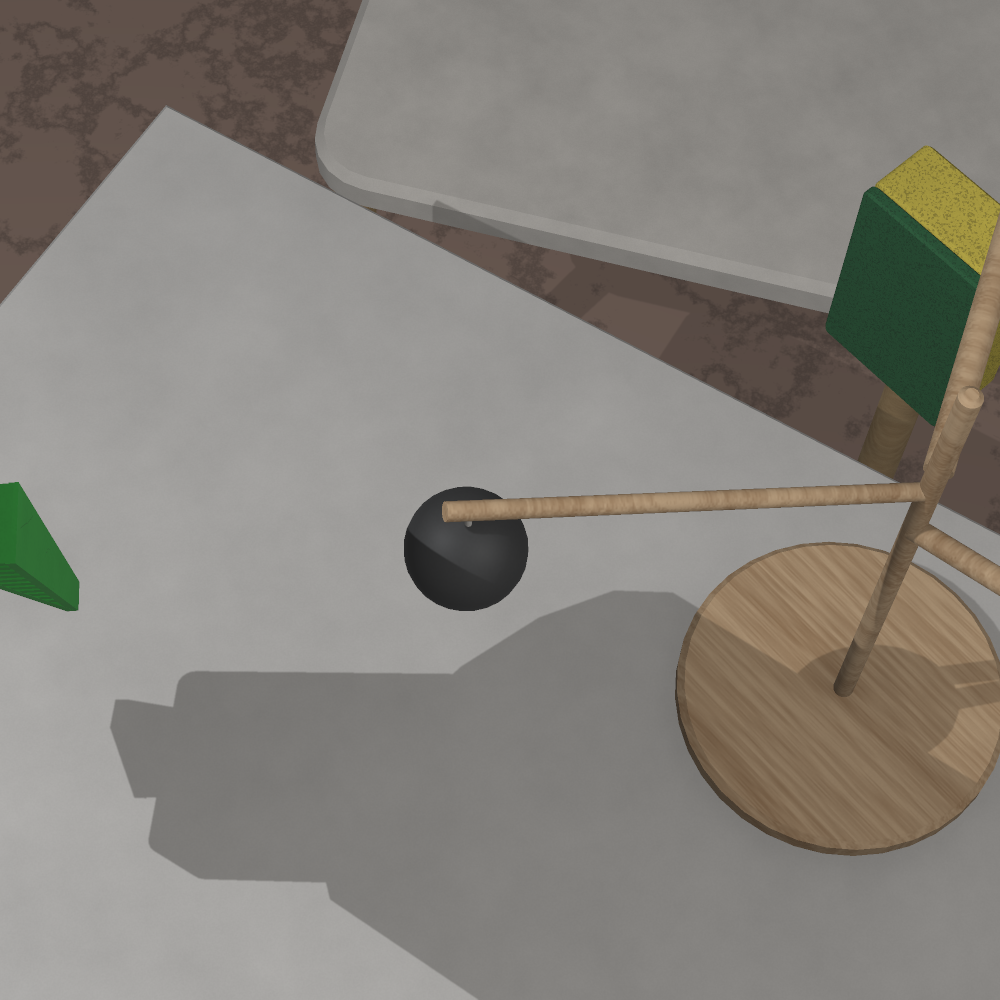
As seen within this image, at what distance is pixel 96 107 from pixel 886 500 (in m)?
1.345

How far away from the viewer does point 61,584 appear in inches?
29.96

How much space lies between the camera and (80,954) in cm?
89.6

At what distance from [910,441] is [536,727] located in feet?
3.166

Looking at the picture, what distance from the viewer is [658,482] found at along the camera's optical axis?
1.004 meters

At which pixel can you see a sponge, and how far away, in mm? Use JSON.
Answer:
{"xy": [915, 278], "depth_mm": 879}

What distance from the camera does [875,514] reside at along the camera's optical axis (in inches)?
39.37

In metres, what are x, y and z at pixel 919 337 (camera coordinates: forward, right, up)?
(0.904, 0.172, 0.067)

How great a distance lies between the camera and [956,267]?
0.854 m

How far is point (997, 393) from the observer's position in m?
1.868

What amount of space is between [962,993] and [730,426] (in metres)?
0.276

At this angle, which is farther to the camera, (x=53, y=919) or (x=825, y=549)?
(x=825, y=549)

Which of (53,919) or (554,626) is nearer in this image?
(53,919)

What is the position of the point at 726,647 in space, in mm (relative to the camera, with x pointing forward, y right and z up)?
(952, 98, -64)

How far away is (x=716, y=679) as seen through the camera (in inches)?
37.21

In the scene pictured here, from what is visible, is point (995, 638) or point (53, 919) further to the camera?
point (995, 638)

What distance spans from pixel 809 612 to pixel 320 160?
0.574m

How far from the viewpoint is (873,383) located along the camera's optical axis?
1868mm
